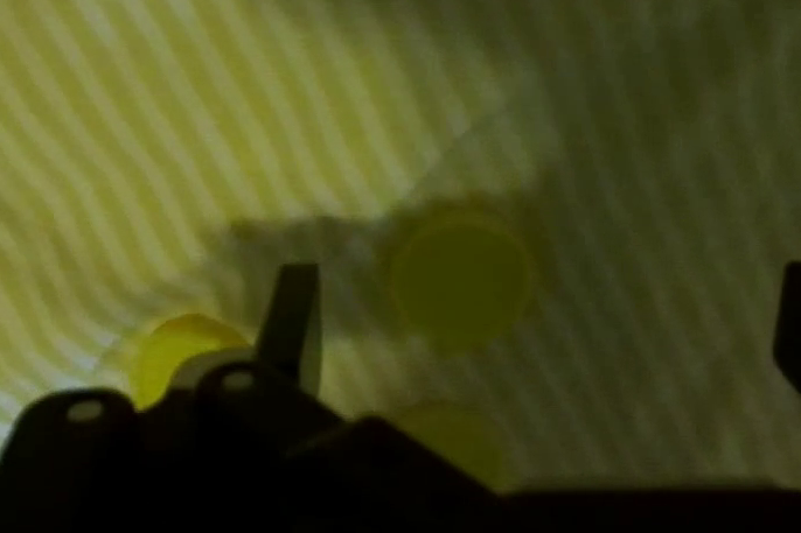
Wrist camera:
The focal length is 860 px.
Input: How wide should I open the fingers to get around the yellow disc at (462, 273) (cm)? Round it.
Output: Probably around 3 centimeters.
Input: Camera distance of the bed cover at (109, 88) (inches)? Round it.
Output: It's 7 inches away.
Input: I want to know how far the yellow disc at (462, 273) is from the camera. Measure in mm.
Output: Close to 187 millimeters.
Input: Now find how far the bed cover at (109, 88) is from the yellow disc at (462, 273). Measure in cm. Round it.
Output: Roughly 8 centimeters.
